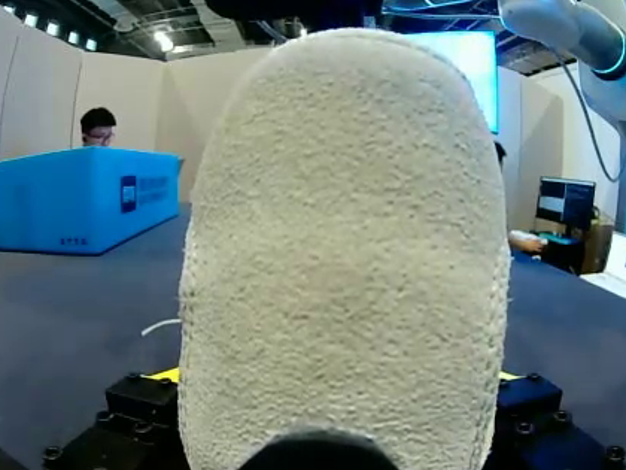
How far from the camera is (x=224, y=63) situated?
88.58 inches

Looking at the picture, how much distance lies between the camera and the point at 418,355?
49mm

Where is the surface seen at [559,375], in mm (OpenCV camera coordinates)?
(150, 87, 135)

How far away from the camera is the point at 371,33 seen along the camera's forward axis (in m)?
0.060

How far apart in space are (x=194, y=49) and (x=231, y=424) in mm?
6441

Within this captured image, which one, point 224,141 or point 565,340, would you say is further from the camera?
point 565,340

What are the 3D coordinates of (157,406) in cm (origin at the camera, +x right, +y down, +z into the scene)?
(-4.1, 4.4, 6.5)

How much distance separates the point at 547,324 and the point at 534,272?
0.589ft

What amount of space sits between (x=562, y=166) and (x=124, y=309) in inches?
132.39

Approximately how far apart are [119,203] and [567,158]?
335.4cm

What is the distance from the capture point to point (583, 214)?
1.685 meters

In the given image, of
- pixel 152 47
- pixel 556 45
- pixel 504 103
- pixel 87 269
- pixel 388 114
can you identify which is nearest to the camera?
pixel 388 114

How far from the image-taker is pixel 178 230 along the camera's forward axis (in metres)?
0.525

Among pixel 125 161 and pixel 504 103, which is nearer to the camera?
pixel 125 161

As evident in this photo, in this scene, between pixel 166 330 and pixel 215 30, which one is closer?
pixel 166 330

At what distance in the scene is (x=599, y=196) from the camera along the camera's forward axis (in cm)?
202.1

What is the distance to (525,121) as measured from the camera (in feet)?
6.820

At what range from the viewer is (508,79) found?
1.978 meters

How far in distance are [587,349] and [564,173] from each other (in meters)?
3.146

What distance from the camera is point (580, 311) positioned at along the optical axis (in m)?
0.218

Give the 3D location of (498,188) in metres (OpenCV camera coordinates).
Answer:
(0.039, -0.010, 0.058)

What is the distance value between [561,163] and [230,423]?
10.929ft

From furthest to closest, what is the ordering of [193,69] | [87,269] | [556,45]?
1. [193,69]
2. [556,45]
3. [87,269]
